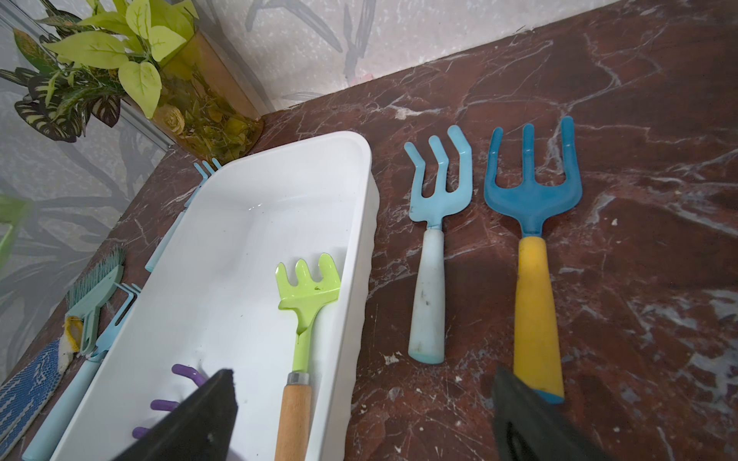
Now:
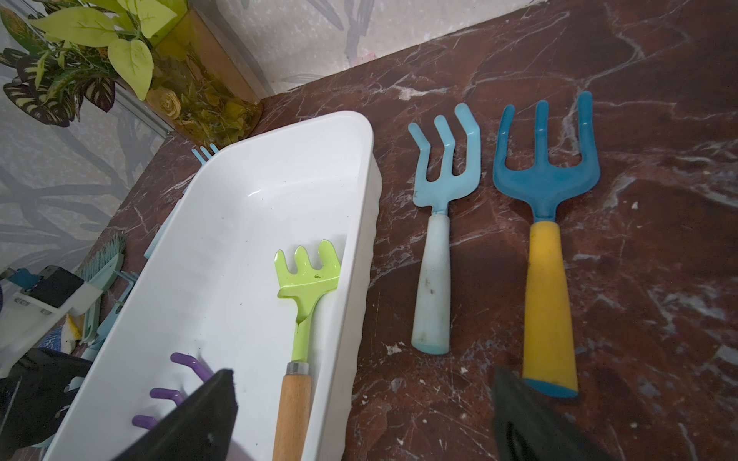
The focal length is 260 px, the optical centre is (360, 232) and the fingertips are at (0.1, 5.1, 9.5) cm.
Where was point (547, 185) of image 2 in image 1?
[534, 202]
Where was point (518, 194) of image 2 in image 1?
[508, 211]
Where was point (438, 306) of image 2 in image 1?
[434, 317]
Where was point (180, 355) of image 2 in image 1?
[181, 367]
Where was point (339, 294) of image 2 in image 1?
[339, 306]
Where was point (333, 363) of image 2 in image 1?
[334, 374]
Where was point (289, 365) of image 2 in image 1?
[290, 376]
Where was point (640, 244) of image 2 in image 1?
[619, 259]
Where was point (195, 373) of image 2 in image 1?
[195, 385]
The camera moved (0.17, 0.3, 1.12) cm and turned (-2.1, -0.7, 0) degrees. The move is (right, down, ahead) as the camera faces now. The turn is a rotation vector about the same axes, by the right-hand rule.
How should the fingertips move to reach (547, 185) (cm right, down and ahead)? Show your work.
In image 1: (534, 202)
Lens distortion: small
Without the rotation = (534, 202) rotated by (2.1, 0.7, 0) degrees = (540, 192)
Disparity in x = 540 - 547 = -7 px, too small to triangulate
Estimated depth ≈ 20.3 cm
Right of the camera ≈ 14.7 cm
Down from the camera ≈ -3.4 cm
From the fingertips = (right, down, depth) - fingertips = (14.7, -3.4, 20.3) - (0.1, 5.1, 9.5) = (14.6, -8.5, 10.8) cm
Between the fingers? no
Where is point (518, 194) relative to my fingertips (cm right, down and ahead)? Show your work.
In image 1: (508, 211)
Lens distortion: small
Without the rotation = (508, 211) rotated by (2.1, 0.7, 0) degrees = (513, 201)
Disparity in y = 201 - 194 = 7 px, too small to triangulate
Estimated depth ≈ 20.8 cm
Right of the camera ≈ 12.7 cm
Down from the camera ≈ -2.8 cm
From the fingertips = (right, down, depth) - fingertips = (12.7, -2.8, 20.8) - (0.1, 5.1, 9.5) = (12.6, -7.9, 11.3) cm
Between the fingers? no
